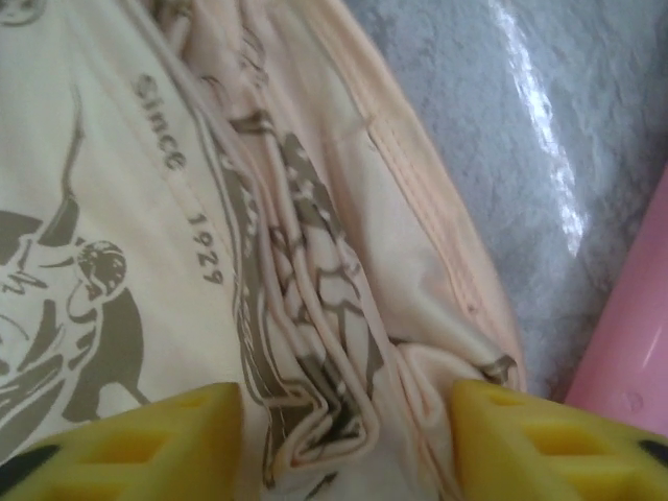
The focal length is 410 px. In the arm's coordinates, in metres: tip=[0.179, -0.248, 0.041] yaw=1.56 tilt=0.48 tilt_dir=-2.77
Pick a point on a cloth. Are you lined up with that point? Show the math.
Cloth: pixel (233, 208)
Going straight down, the gripper lands at: (347, 400)
Error right in the image ≈ -0.031 m
Error up in the image ≈ 0.047 m
Image right, in the arm's axes = (cos(yaw), sin(yaw)) = (cos(1.56), sin(1.56)) = (0.011, 1.000)
Image up, in the arm's axes = (-sin(yaw), cos(yaw)) = (-1.000, 0.011)
Move = error right * image right + error up * image up = -0.031 * (0.011, 1.000) + 0.047 * (-1.000, 0.011) = (-0.047, -0.030) m
Target = tip + move = (0.179, -0.248) + (-0.047, -0.030) = (0.132, -0.278) m
Length of the move = sqrt((-0.047)^2 + (-0.030)^2) = 0.056 m
Lined up (within 0.02 m)? 0.056 >= 0.02, so no
